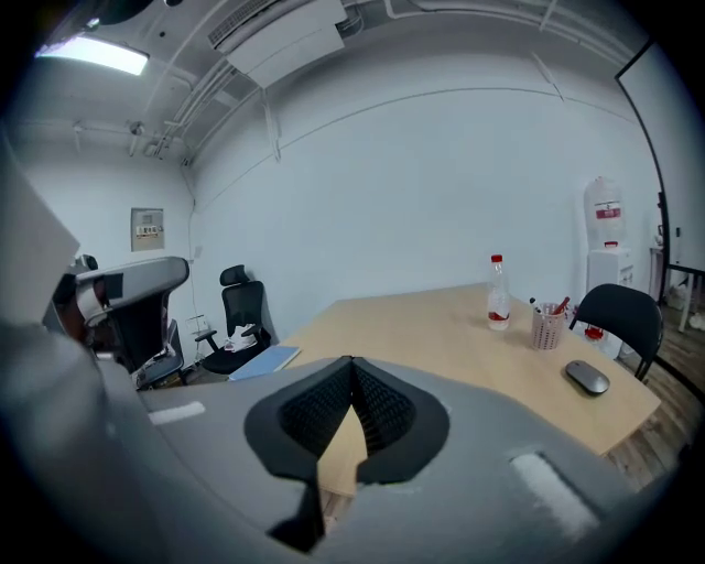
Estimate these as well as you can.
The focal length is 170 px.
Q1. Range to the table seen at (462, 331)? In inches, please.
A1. 18.0 in

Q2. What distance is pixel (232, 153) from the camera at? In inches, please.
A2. 50.9 in

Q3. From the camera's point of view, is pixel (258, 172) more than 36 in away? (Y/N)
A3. Y

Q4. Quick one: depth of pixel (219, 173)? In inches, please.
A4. 54.8 in

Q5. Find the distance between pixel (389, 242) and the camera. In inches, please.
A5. 39.5 in

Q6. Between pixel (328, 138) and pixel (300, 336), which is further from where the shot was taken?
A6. Pixel (328, 138)

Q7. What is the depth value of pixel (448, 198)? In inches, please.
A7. 33.2 in

